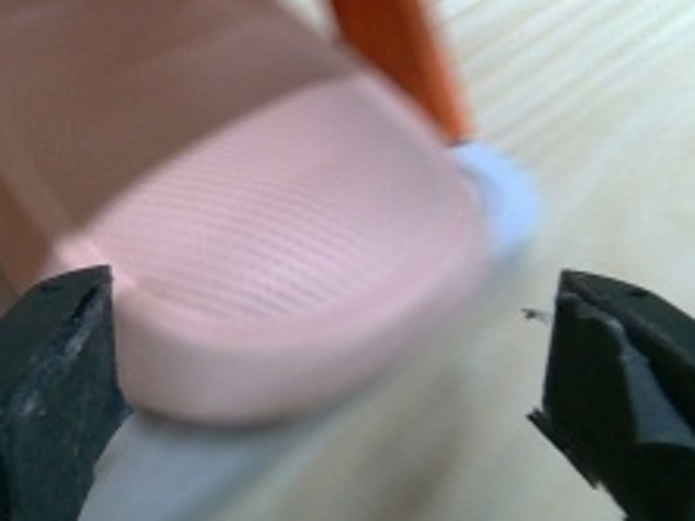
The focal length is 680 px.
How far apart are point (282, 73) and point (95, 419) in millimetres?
93

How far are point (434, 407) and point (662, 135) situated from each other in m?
0.12

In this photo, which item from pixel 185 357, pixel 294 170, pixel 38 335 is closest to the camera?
pixel 38 335

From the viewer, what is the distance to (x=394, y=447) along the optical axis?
0.14 meters

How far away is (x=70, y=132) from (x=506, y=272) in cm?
10.8

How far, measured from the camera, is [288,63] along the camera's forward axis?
6.06 inches

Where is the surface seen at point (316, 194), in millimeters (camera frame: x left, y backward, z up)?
(6, -127, 12)

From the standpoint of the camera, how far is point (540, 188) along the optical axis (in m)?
0.20

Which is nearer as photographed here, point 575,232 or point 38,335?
point 38,335

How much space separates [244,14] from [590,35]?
5.48 inches

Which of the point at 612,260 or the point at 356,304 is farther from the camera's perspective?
the point at 612,260

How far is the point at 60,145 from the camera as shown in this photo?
13.6cm

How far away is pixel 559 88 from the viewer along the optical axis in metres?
0.23

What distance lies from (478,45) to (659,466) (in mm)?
193

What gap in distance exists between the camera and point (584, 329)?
3.64 inches

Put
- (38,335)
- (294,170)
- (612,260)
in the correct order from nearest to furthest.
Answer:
(38,335), (294,170), (612,260)

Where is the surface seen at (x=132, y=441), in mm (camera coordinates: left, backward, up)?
(41, -123, -34)

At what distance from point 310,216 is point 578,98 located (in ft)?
0.45

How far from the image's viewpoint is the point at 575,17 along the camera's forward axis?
26.0 centimetres

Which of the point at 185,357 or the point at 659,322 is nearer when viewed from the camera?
the point at 659,322

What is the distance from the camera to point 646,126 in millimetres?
217

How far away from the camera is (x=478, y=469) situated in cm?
13.7

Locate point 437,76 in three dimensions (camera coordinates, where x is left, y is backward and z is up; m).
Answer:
(-0.022, -0.177, 0.047)
